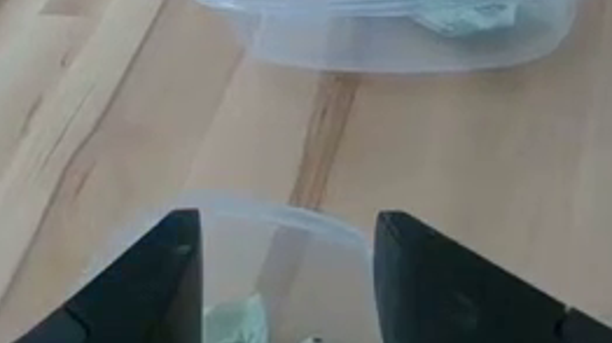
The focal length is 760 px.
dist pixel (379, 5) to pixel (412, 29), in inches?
0.7 in.
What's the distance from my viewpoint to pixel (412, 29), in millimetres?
269 mm.
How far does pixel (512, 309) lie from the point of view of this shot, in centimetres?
7.8 cm.
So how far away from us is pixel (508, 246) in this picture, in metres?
0.228 m.
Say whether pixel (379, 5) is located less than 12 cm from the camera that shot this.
No.
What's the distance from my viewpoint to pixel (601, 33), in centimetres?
26.2 cm.
